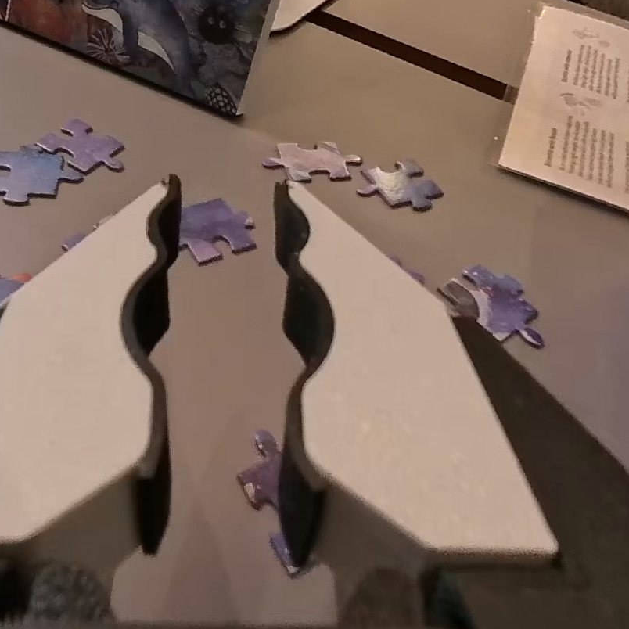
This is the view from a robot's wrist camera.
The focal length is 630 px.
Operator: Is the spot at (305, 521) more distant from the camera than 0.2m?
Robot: no
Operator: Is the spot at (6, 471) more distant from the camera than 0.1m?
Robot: no
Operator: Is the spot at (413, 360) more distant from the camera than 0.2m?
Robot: no
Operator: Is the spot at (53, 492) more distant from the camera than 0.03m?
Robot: yes
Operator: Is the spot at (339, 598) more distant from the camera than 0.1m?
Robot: yes
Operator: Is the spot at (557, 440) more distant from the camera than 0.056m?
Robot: yes
